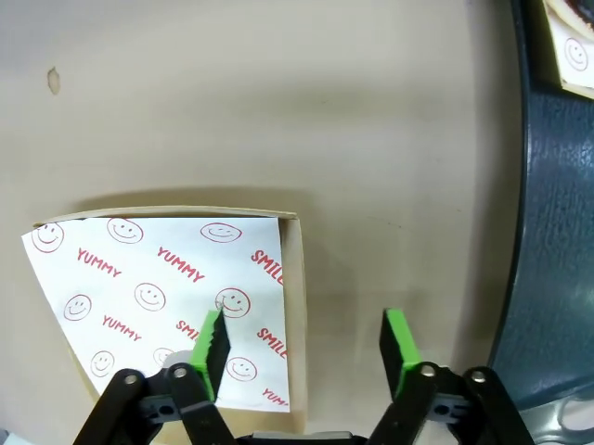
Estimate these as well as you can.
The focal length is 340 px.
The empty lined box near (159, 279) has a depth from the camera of 6.3 in.
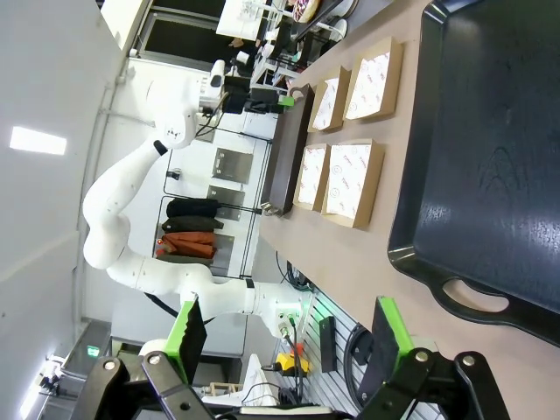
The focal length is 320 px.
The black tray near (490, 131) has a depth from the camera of 11.0 in.
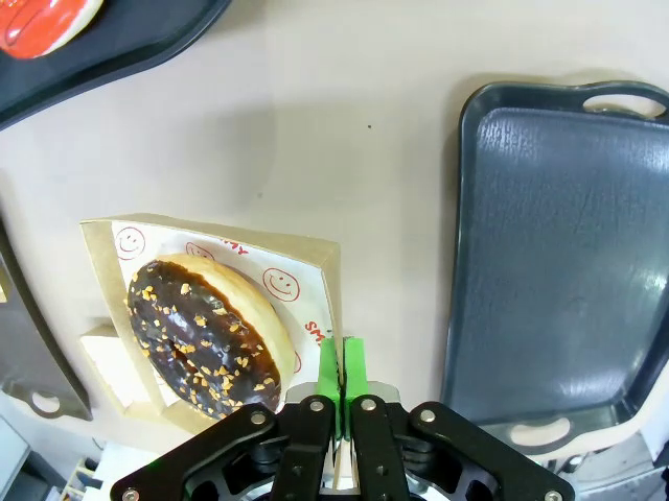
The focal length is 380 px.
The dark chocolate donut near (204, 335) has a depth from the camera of 5.5 in.
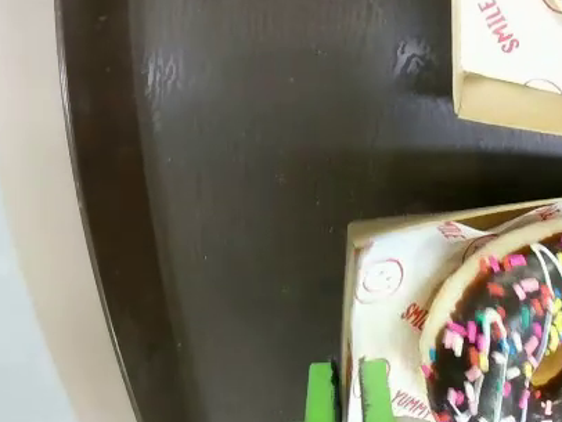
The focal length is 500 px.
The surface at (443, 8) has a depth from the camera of 6.4 in.
